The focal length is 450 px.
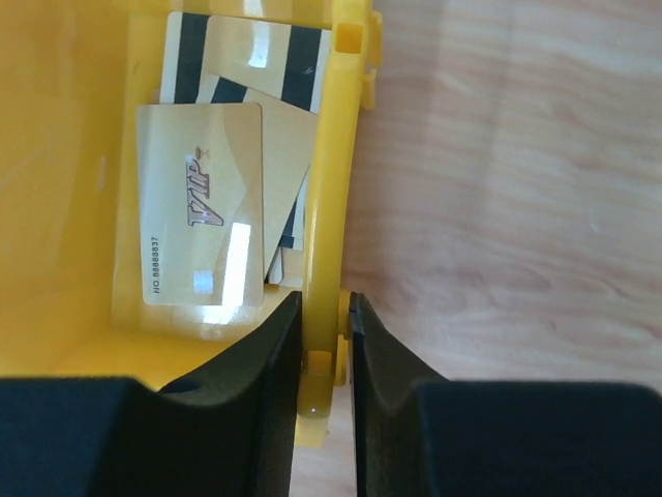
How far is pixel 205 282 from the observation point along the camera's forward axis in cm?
19.6

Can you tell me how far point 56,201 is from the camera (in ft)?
0.541

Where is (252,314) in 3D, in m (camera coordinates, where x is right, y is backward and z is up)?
(-0.034, -0.199, -0.029)

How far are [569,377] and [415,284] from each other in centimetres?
8.2

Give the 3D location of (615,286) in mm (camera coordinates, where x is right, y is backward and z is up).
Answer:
(125, -190, -17)

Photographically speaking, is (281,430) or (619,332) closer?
(281,430)

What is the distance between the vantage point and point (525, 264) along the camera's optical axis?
0.193 m

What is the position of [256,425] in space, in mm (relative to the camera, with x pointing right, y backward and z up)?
(-11, -68, -27)

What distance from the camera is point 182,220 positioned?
193mm

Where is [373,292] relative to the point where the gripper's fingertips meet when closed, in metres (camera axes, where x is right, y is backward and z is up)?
(0.021, -0.053, -0.001)

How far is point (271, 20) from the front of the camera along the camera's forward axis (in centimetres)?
17.8

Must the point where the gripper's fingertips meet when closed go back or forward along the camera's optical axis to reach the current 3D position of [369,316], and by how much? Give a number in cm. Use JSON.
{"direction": "back", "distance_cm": 3.0}

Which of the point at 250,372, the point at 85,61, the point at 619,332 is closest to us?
the point at 250,372

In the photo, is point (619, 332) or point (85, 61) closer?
point (85, 61)

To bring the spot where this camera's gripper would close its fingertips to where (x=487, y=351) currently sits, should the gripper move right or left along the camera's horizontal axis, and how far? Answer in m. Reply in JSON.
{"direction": "right", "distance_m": 0.072}

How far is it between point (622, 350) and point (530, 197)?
81 mm

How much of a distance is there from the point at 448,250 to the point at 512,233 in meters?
0.029

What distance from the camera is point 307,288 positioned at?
0.129 metres

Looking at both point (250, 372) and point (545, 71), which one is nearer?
point (250, 372)

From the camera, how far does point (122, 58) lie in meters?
0.186

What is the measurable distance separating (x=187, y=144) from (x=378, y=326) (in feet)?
0.403

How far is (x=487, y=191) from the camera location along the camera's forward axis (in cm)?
19.1

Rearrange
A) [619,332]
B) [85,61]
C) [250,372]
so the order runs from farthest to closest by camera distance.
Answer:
[619,332]
[85,61]
[250,372]

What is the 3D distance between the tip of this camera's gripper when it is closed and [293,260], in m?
0.048

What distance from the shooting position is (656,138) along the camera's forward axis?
0.591ft

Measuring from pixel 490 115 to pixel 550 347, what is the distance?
10.6 centimetres
